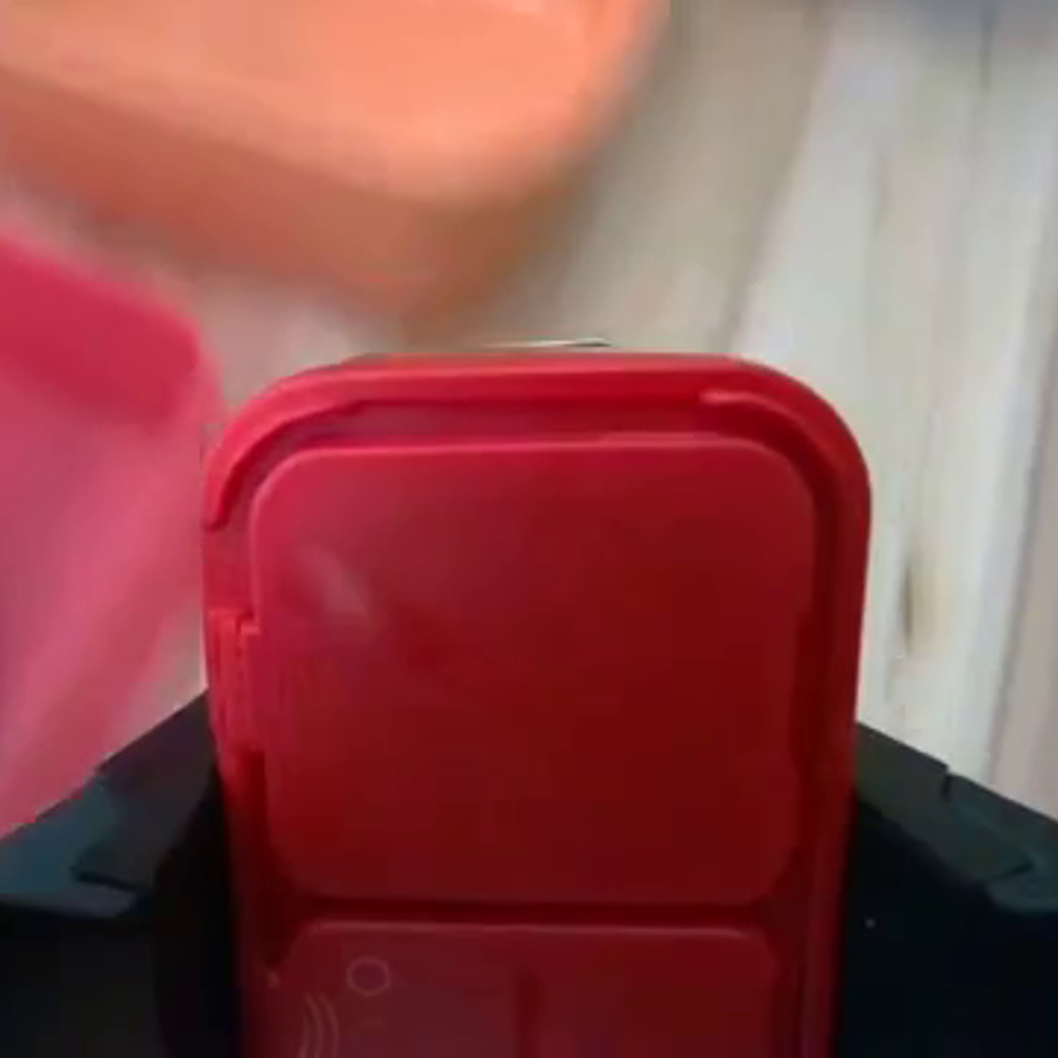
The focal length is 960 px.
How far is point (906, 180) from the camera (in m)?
0.25
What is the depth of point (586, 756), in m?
0.07
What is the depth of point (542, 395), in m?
0.07
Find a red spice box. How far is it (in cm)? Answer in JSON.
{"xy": [536, 662], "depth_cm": 7.0}
